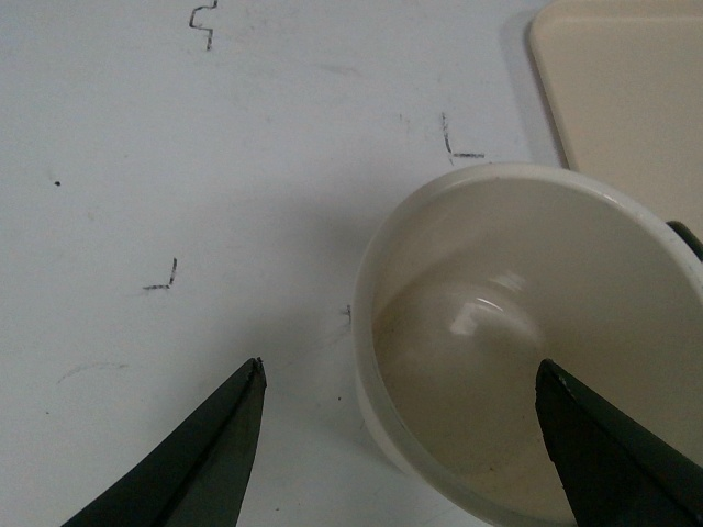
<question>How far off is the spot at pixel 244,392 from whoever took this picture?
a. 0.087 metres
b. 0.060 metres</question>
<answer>a. 0.087 metres</answer>
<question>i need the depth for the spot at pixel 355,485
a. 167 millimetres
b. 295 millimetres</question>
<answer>a. 167 millimetres</answer>
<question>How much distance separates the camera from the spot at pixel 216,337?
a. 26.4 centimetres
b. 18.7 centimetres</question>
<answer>b. 18.7 centimetres</answer>
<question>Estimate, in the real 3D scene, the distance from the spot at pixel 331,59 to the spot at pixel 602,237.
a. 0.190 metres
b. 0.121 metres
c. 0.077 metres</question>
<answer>a. 0.190 metres</answer>
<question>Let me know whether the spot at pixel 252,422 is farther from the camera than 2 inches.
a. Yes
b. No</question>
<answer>a. Yes</answer>
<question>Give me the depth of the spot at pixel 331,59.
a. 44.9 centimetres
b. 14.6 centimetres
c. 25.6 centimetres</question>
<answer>c. 25.6 centimetres</answer>
